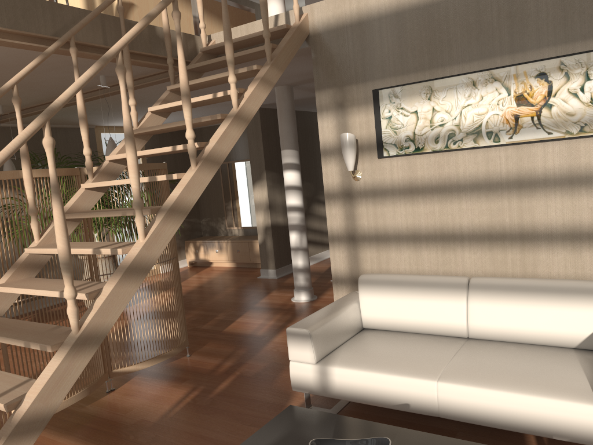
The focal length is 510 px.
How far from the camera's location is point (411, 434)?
87.6 inches

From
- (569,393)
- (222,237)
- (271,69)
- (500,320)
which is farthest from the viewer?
(222,237)

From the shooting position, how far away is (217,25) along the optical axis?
615 cm

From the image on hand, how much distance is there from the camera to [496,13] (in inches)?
125

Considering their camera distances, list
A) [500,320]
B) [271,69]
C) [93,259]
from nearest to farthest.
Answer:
[500,320] → [271,69] → [93,259]

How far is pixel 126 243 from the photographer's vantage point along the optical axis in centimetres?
269

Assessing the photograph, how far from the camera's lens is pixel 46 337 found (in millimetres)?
2307

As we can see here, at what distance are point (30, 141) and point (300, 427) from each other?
592cm

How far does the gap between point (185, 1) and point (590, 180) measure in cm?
457

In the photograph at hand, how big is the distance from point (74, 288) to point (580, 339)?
2.53m

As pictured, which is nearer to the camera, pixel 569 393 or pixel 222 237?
pixel 569 393

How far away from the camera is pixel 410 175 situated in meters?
3.62

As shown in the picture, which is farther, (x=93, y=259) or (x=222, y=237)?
(x=222, y=237)

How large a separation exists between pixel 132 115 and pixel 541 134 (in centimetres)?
272

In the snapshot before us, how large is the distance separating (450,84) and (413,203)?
836mm

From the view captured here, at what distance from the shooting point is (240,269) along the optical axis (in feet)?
26.9

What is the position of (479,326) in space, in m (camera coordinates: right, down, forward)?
(1.07, 0.61, 2.99)

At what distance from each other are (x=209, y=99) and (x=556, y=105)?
85.8 inches

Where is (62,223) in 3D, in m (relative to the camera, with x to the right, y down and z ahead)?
(-0.99, 0.01, 2.17)

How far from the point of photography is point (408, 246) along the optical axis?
146 inches

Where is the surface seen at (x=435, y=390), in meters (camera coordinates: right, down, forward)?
(0.69, 0.83, 2.55)

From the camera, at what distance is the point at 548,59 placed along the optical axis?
305cm

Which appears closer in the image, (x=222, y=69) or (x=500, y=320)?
(x=500, y=320)
